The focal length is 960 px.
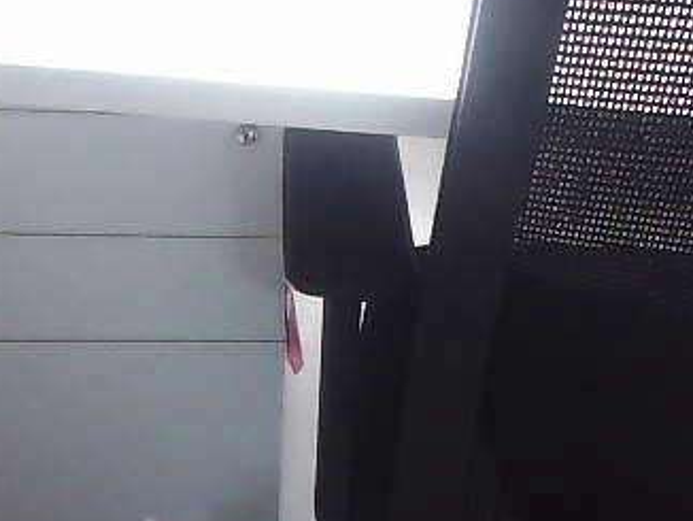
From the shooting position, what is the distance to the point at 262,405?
1.031 m

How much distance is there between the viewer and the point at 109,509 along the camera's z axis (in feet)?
3.693

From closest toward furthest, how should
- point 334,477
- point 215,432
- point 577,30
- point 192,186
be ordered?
point 577,30
point 334,477
point 192,186
point 215,432

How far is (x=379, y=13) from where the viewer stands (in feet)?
1.903

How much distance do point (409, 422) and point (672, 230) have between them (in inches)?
6.15

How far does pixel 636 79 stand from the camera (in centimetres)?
40.1

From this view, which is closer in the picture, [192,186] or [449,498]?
[449,498]

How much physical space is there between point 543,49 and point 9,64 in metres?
0.286

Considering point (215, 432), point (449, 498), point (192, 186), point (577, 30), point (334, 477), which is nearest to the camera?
point (577, 30)

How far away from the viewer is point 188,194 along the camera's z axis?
33.86 inches

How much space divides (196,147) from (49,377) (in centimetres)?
32.4

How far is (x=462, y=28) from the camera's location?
56.9 centimetres

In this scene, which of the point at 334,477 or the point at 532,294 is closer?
the point at 532,294

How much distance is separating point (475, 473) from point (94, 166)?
18.94 inches

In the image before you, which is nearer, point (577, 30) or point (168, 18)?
point (577, 30)

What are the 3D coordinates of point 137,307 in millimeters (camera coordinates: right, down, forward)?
(-204, 45, 941)

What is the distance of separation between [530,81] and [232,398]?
2.313 ft

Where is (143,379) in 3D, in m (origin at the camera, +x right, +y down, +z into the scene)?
(-0.209, 0.122, 1.001)

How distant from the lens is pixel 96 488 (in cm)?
110.4

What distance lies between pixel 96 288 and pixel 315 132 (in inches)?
16.57

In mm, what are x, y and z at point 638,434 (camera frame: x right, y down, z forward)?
(152, 91, 511)

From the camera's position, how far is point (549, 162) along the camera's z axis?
425mm

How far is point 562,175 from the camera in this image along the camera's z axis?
428mm
